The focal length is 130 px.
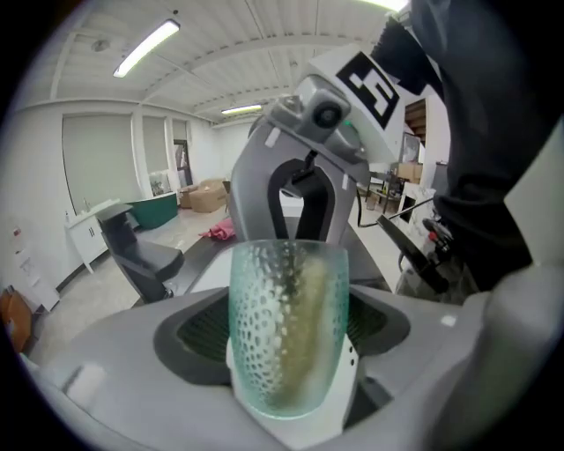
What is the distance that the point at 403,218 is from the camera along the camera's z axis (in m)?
1.879

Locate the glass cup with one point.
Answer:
(288, 326)

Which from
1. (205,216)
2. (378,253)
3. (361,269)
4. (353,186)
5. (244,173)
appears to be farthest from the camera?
(205,216)

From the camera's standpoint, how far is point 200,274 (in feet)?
0.820

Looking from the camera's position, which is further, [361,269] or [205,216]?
[205,216]

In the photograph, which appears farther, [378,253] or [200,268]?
[378,253]

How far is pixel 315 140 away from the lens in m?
0.078

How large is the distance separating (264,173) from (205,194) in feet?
10.098

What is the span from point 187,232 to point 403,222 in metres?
3.787

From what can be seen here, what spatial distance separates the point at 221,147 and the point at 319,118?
582.0 cm

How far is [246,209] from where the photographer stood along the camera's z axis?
70 mm

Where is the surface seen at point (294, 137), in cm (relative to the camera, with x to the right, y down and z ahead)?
(0.6, -5.4, 7.5)

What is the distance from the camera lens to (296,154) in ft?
0.252

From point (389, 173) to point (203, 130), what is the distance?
18.741ft

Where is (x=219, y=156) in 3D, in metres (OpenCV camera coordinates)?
(-2.642, -2.734, 4.761)

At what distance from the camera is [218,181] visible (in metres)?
3.072

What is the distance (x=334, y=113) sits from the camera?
0.062 m

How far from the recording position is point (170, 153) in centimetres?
271.2
